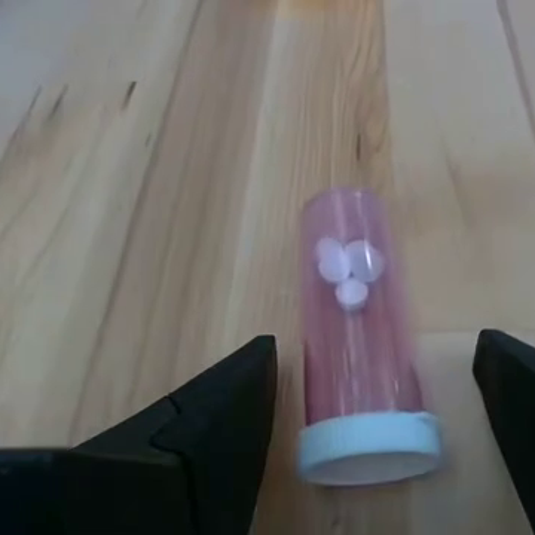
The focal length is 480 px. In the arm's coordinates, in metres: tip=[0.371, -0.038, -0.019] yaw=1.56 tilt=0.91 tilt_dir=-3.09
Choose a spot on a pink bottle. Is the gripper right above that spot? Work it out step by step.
Pink bottle: at (358, 335)
Spot straight below the gripper: (377, 356)
Error right in the image: about -0.004 m
Error up in the image: about -0.004 m
Image right, in the arm's axes = (cos(yaw), sin(yaw)) = (cos(1.56), sin(1.56)) = (0.011, 1.000)
Image up, in the arm's axes = (-sin(yaw), cos(yaw)) = (-1.000, 0.011)
Move = error right * image right + error up * image up = -0.004 * (0.011, 1.000) + (-0.004) * (-1.000, 0.011) = (0.004, -0.004) m
Target = tip + move = (0.371, -0.038) + (0.004, -0.004) = (0.375, -0.042) m
Distance to move = sqrt(0.004^2 + (-0.004)^2) = 0.006 m
Lined up (within 0.02 m)? 0.006 < 0.02, so yes
